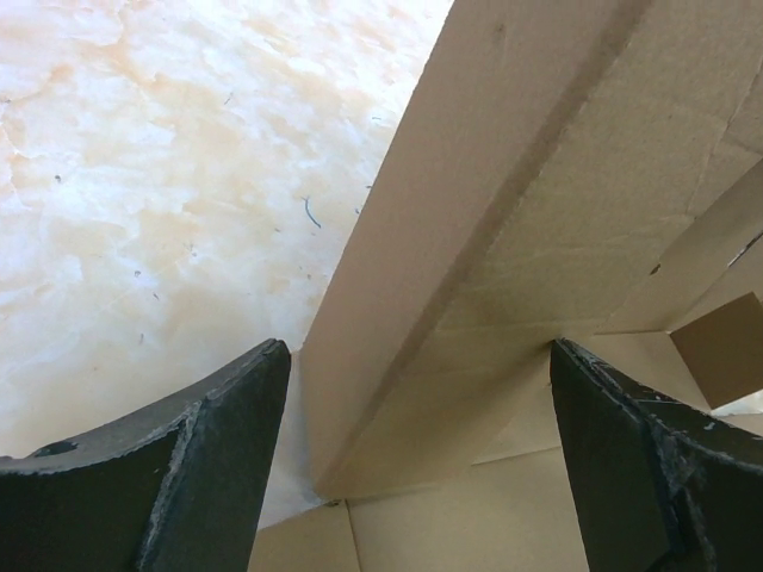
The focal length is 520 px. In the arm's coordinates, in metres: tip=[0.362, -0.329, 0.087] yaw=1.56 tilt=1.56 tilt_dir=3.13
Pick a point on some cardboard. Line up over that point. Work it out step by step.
Cardboard: at (600, 107)
Going straight down, the gripper lands at: (417, 352)
Gap right in the picture ≈ 0.000 m
Gap up in the picture ≈ 0.001 m
Picture right, in the arm's axes = (cos(yaw), sin(yaw)) = (cos(1.56), sin(1.56)) = (0.011, 1.000)
Picture up, in the arm's axes = (-sin(yaw), cos(yaw)) = (-1.000, 0.011)
Move = gap right * picture right + gap up * picture up = 0.000 * (0.011, 1.000) + 0.001 * (-1.000, 0.011) = (-0.001, 0.000) m
New position = tip + move = (0.362, -0.329) + (-0.001, 0.000) = (0.361, -0.329) m
Length of the move = sqrt((-0.001)^2 + 0.000^2) = 0.001 m
Already lined up (within 0.02 m)? 0.001 < 0.02, so yes
